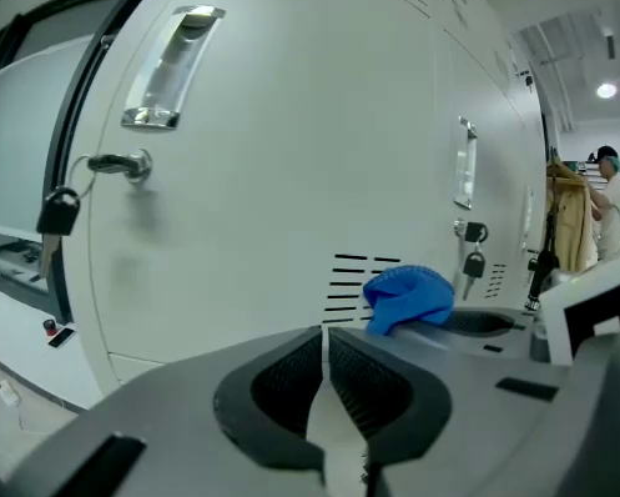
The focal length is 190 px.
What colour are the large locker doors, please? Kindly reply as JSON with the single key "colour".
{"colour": "white"}
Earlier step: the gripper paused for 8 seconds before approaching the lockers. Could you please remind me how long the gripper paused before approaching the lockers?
The gripper paused for 8 seconds.
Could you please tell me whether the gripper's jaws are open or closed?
The gripper's jaws appear to be closed, or very nearly so, as their tips meet.
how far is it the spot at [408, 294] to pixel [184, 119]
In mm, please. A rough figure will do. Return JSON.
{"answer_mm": 186}
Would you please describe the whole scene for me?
The camera looks past a gripper towards a row of lockers with metal handles, locks with keys hanging from them, and ventilation slots. A crumpled piece of fabric lies on a surface near the lockers. On the right, in the background, a person in a cap stands near some hanging clothes.
